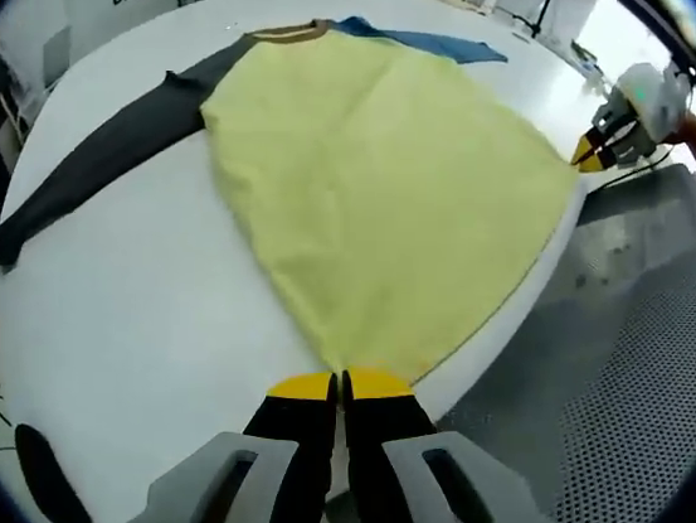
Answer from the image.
the spot at x=200, y=347 range from camera:
5 inches
extra depth of the spot at x=509, y=301 over the spot at x=354, y=347:
1 inch
greater camera distance (the spot at x=198, y=59, the spot at x=422, y=378):
the spot at x=198, y=59
spatial distance the spot at x=422, y=378 to the spot at x=509, y=301:
3 inches
point-to-point distance the spot at x=403, y=57–the spot at x=198, y=59:
11 inches
